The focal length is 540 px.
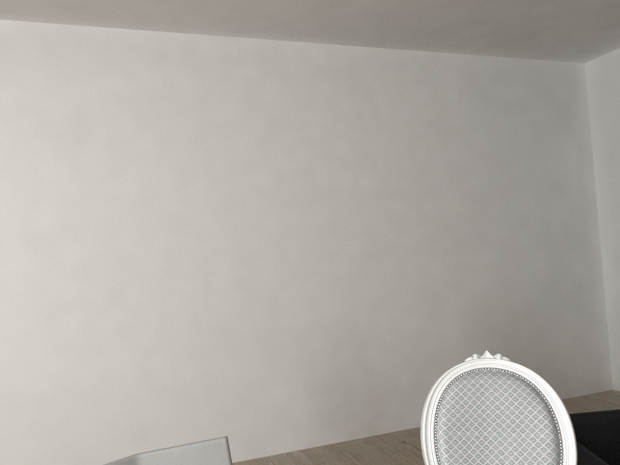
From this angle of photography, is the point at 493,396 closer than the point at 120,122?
Yes

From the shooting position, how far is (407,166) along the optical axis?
3.39 metres

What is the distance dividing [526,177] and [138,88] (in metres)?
2.58

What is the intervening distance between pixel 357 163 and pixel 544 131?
1475mm

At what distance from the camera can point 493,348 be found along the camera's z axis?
11.6 ft

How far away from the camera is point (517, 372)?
1.34m

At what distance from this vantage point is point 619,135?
12.1ft

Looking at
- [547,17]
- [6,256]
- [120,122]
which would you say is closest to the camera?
[6,256]

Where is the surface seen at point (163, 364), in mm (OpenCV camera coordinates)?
(-776, 696, 2838)

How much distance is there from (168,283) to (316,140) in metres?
1.19

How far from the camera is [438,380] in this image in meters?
1.37

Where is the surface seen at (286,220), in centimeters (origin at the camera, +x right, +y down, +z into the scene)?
(-14, -7, 311)

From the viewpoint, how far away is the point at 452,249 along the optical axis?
3.47m

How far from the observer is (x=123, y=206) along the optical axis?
282 centimetres

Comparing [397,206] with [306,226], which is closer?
[306,226]

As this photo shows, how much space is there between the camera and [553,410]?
1.28m

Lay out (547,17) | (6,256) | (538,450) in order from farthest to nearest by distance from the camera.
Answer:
(547,17) → (6,256) → (538,450)

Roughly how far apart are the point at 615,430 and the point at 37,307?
98.4 inches

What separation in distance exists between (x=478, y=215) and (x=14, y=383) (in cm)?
285

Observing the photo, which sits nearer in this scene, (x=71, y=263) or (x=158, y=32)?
(x=71, y=263)

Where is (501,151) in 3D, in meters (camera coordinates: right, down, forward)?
(1.30, -0.55, 3.64)

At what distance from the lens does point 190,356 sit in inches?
114

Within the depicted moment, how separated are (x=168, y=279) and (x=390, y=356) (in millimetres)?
1404
